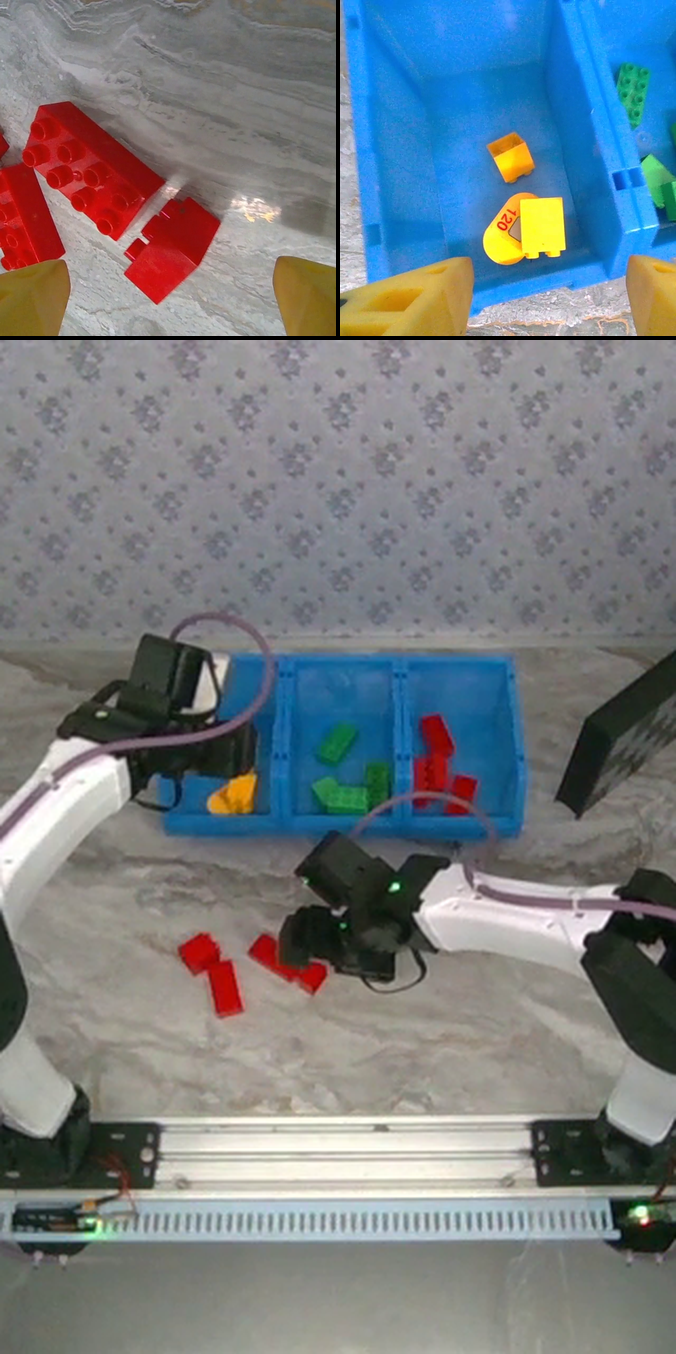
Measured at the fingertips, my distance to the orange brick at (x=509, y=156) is 162 mm.
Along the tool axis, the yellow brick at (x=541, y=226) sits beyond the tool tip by 93 mm.
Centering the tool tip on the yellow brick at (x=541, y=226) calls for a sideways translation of 5 mm to the left.
